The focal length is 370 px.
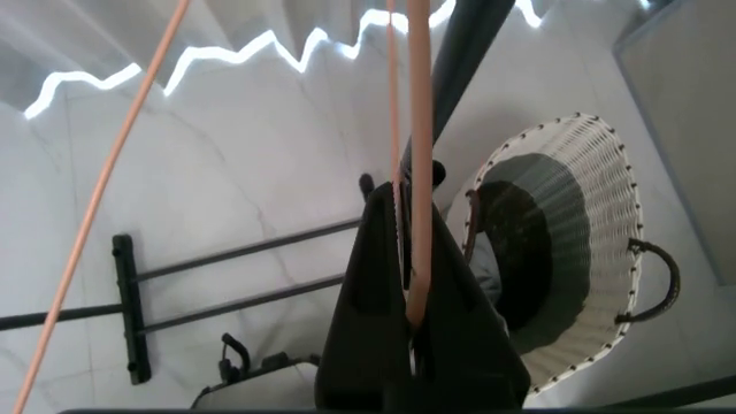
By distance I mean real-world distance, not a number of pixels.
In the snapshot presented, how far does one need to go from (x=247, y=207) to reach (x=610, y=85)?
117.5 cm

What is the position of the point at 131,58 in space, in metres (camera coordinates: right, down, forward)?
(-0.637, -0.405, 1.003)

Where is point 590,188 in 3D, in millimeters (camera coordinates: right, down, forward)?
(464, -38, 761)

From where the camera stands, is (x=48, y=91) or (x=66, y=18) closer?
(x=66, y=18)

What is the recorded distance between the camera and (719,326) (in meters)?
1.037

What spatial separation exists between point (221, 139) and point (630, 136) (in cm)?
124.7

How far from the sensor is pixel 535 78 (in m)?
1.157

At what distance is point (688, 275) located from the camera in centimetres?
105.9

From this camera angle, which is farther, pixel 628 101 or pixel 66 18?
pixel 628 101

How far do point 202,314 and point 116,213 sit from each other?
393 millimetres

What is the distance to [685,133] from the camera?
103.6 cm

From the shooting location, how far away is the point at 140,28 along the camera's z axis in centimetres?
95.0

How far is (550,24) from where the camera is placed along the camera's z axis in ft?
3.877

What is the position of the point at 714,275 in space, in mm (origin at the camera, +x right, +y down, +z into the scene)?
(1009, 200, 1058)

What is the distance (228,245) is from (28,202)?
60.6 centimetres

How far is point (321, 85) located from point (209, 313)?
0.738 metres

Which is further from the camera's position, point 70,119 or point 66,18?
point 70,119

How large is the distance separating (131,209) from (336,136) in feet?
2.081

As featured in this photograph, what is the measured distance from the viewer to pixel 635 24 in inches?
46.07

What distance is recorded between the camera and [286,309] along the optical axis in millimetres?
1037

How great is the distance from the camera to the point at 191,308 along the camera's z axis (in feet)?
3.389
